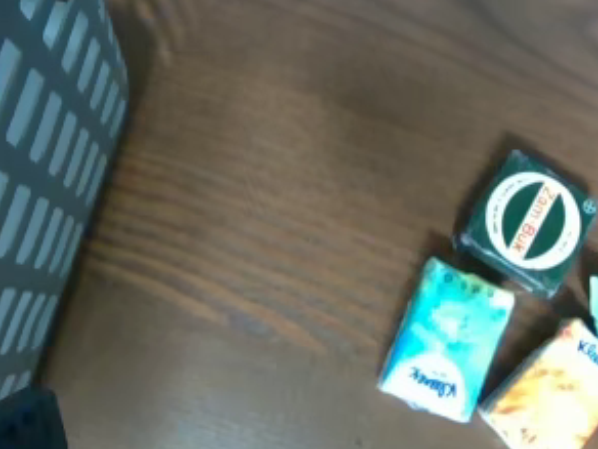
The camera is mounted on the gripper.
est. length of the mint packet near [459, 310]	75 mm
the mint packet near [459, 310]_width	50 mm
the mint packet near [459, 310] distance from viewpoint	358 mm
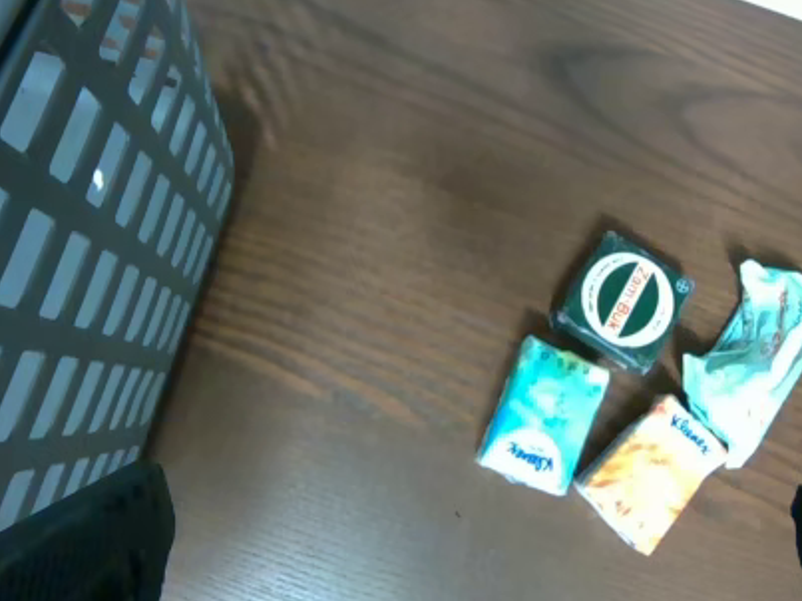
the grey basket near [38, 160] distance from viewpoint	162 mm
